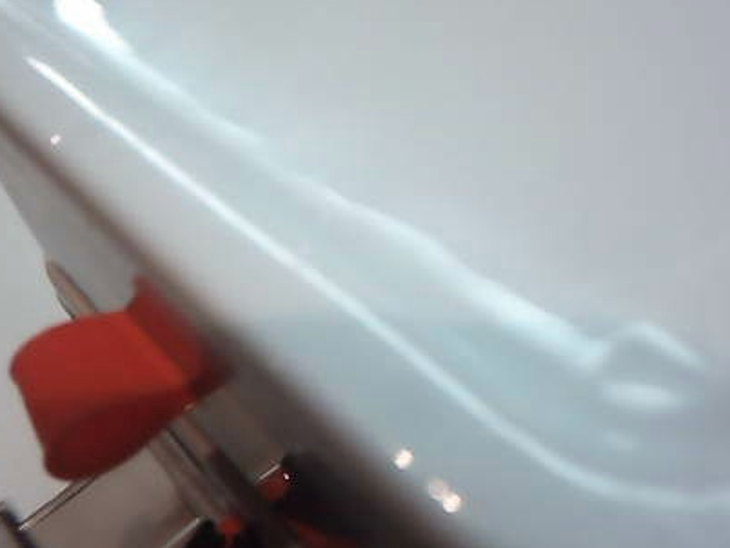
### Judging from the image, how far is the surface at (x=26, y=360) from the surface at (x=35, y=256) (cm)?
39.3 centimetres

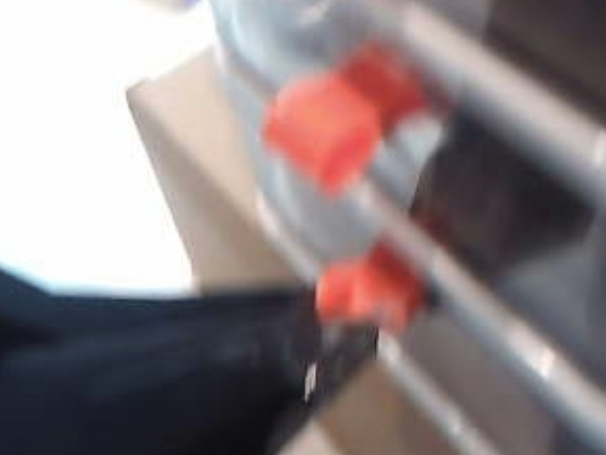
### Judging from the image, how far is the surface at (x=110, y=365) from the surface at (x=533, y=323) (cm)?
7.0 centimetres

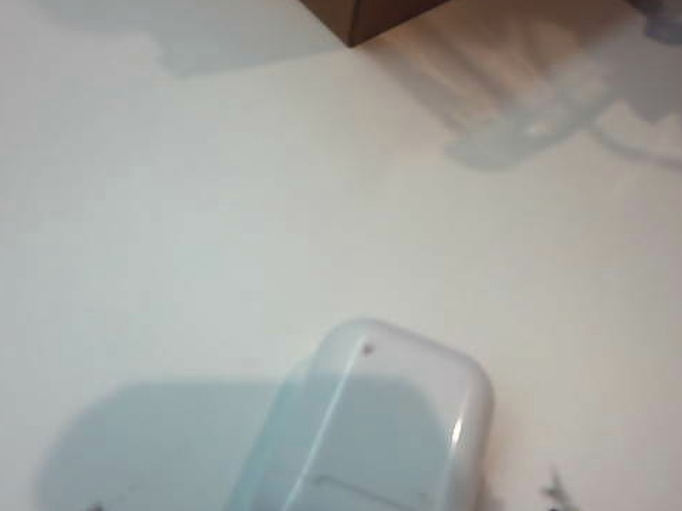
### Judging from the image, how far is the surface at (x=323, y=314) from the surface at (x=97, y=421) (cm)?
5.7 centimetres

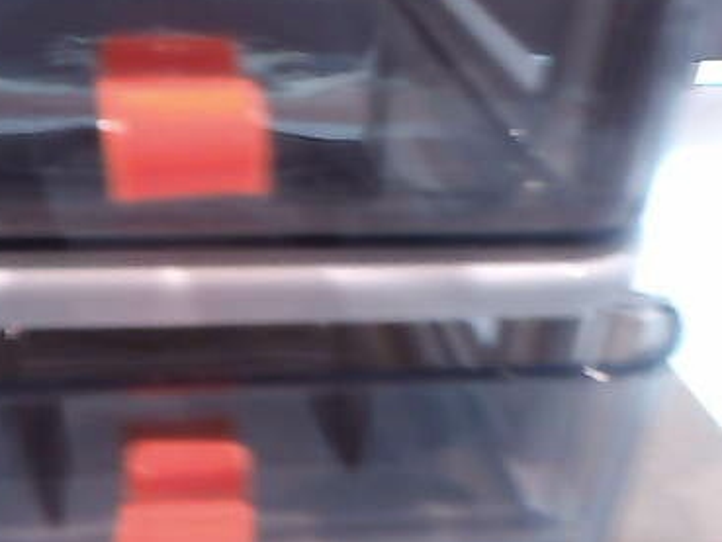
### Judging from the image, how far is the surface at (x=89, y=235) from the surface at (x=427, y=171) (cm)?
4.5 centimetres

